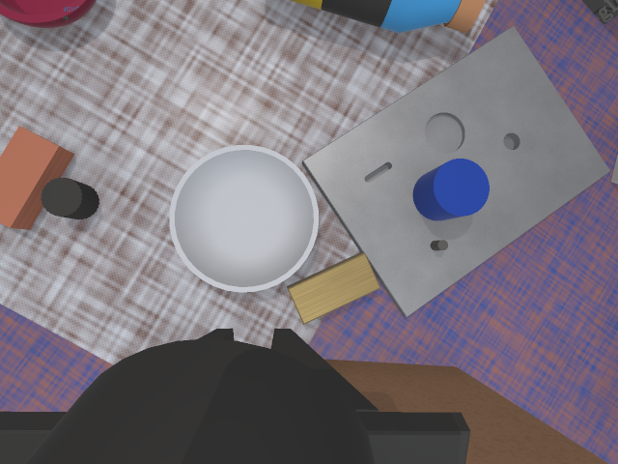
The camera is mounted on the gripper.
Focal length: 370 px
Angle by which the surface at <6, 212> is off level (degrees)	0
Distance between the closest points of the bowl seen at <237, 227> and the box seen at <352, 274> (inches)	0.3
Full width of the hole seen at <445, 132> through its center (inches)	1.1
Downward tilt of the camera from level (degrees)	84
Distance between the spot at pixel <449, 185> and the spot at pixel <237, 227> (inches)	5.0
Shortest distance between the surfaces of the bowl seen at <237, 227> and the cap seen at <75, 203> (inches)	1.9
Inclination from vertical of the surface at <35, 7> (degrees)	90
